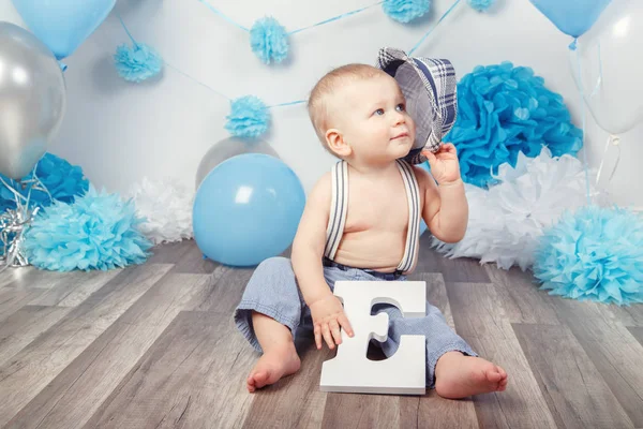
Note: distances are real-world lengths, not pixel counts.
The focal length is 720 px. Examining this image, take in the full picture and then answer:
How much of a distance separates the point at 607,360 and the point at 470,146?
0.94 meters

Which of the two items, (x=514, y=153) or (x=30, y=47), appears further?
(x=514, y=153)

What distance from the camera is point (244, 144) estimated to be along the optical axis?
251 cm

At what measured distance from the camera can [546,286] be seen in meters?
1.86

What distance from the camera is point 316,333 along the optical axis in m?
1.38

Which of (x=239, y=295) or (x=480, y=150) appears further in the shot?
(x=480, y=150)

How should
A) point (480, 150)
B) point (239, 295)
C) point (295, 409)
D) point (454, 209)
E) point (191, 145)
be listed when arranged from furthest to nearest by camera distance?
point (191, 145) > point (480, 150) > point (239, 295) > point (454, 209) > point (295, 409)

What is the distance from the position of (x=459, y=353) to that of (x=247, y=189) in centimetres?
87

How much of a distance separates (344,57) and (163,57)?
65 cm

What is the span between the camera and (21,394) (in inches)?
51.9

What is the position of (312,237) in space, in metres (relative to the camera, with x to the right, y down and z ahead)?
(-0.02, 0.05, 1.50)

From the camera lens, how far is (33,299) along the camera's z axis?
72.9 inches

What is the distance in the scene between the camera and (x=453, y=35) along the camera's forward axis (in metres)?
2.45

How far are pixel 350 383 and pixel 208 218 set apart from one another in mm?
856

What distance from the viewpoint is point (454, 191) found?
1508 millimetres

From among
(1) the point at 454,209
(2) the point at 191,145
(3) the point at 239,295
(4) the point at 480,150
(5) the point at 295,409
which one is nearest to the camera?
(5) the point at 295,409

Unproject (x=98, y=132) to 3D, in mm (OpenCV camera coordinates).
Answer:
(-823, -302, 2662)

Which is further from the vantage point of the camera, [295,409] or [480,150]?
[480,150]

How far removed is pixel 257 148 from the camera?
2508 mm

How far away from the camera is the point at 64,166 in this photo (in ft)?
7.86

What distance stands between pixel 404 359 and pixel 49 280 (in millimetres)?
1136

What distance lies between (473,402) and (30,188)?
154cm

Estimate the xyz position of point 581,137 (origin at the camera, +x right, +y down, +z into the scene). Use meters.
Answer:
(0.86, -0.25, 2.38)
